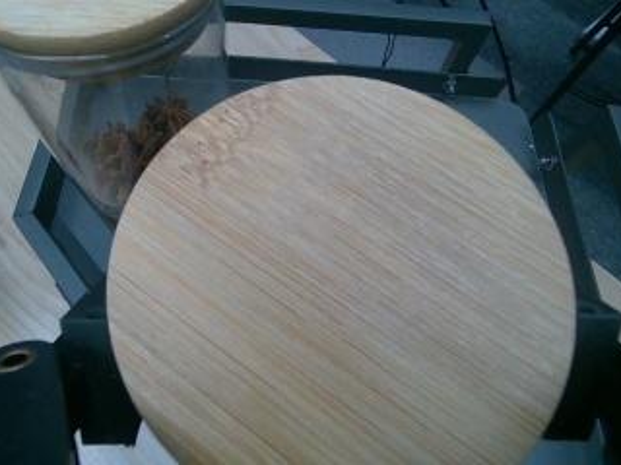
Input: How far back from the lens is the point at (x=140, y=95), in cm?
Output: ~9.9 centimeters.
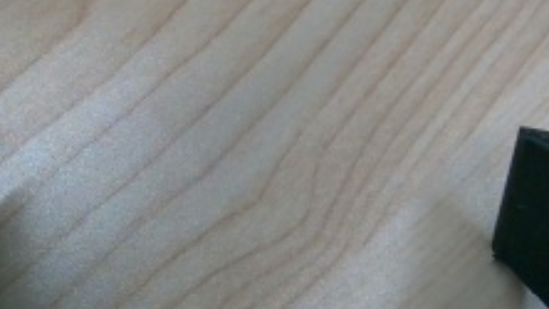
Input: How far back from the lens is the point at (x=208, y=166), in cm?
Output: ~10.3 centimeters.
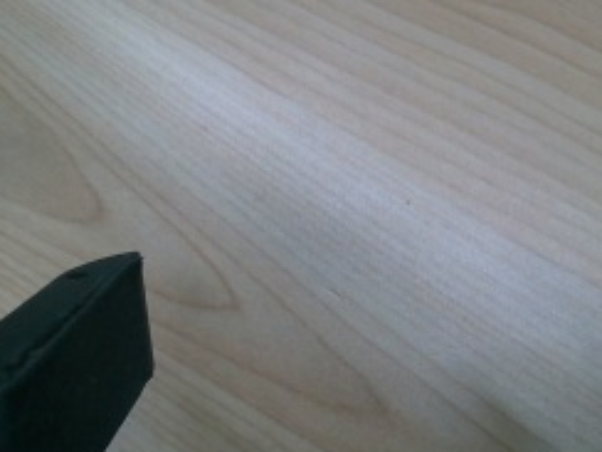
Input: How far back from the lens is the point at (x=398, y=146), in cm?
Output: ~14.3 centimeters.
